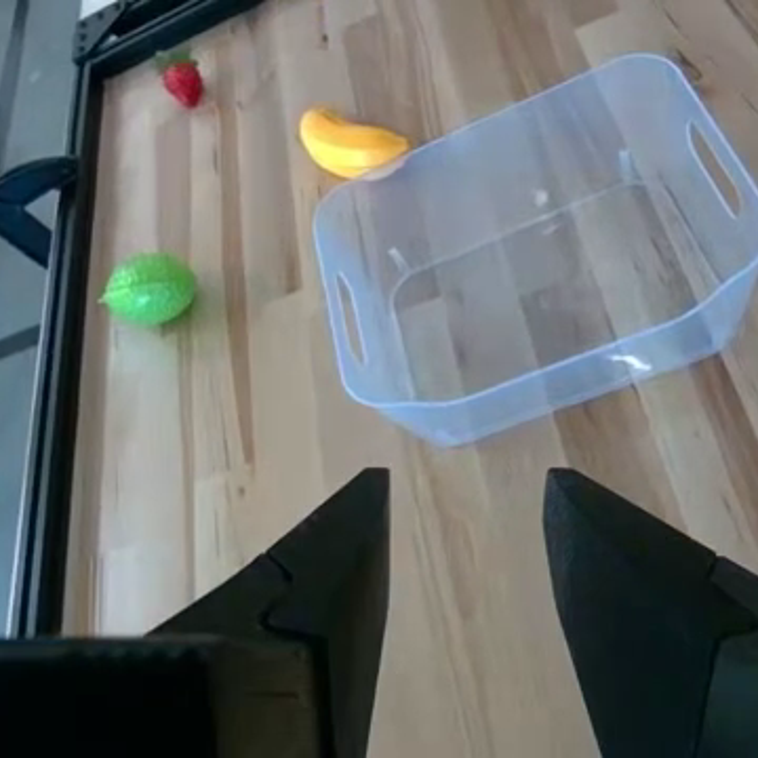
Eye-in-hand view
**Question:** If the picture were reflected across its vertical centre line, is the banana then to the right or left of the green fruit @ (152,283)?
[a] left [b] right
**Answer:** a

**Question:** To shift the view from the green fruit @ (152,283) toward the banana, should the camera pan left or right?
[a] left [b] right
**Answer:** b

**Question:** Which side of the photo, bottom or top, should a crop start from so that the banana disappears before the green fruit @ (152,283)?
[a] bottom [b] top
**Answer:** b

